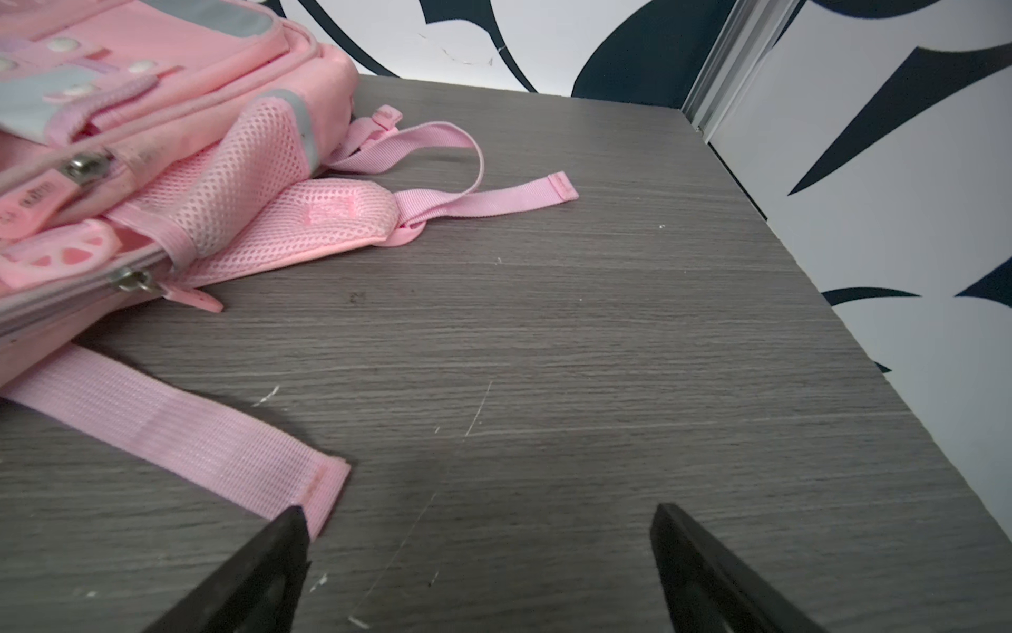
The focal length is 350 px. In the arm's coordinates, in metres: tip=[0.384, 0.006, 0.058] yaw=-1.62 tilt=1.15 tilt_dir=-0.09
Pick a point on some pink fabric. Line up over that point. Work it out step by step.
Pink fabric: at (177, 429)
Going straight down, the gripper lands at: (470, 550)
Offset right in the image: about -0.118 m
Offset up in the image: about 0.037 m
Image right, in the arm's axes = (cos(yaw), sin(yaw)) = (cos(-1.62), sin(-1.62)) = (-0.049, -0.999)
Image up, in the arm's axes = (-sin(yaw), cos(yaw)) = (0.999, -0.049)
Move = offset right * image right + offset up * image up = -0.118 * (-0.049, -0.999) + 0.037 * (0.999, -0.049) = (0.043, 0.116) m
New position = tip + move = (0.384, 0.006) + (0.043, 0.116) = (0.427, 0.122) m
Length of the move = sqrt(0.043^2 + 0.116^2) = 0.124 m
Lined up already (within 0.02 m)? 0.124 >= 0.02, so no
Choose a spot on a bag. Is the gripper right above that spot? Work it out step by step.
Bag: at (166, 146)
Going straight down, the gripper lands at: (470, 550)
Offset right in the image: about -0.150 m
Offset up in the image: about 0.147 m
Image right, in the arm's axes = (cos(yaw), sin(yaw)) = (cos(-1.62), sin(-1.62)) = (-0.049, -0.999)
Image up, in the arm's axes = (-sin(yaw), cos(yaw)) = (0.999, -0.049)
Move = offset right * image right + offset up * image up = -0.150 * (-0.049, -0.999) + 0.147 * (0.999, -0.049) = (0.154, 0.143) m
New position = tip + move = (0.384, 0.006) + (0.154, 0.143) = (0.538, 0.149) m
Length of the move = sqrt(0.154^2 + 0.143^2) = 0.210 m
Lined up (within 0.02 m)? 0.210 >= 0.02, so no
